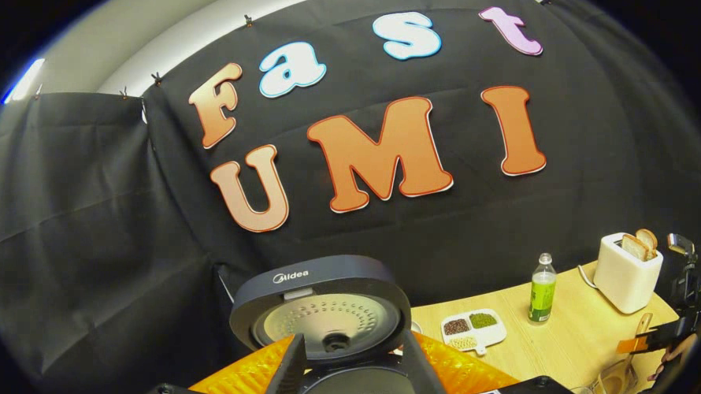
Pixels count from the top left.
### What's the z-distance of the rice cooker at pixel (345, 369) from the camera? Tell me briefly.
338 mm or so.

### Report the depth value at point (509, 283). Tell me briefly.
Around 678 mm.

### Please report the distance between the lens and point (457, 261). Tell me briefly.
709 mm.

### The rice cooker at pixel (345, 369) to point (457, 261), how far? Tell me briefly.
About 518 mm apart.

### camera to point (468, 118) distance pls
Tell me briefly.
Roughly 641 mm from the viewpoint.

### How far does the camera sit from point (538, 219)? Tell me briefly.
Roughly 627 mm.

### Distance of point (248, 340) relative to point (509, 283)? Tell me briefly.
Around 804 mm.

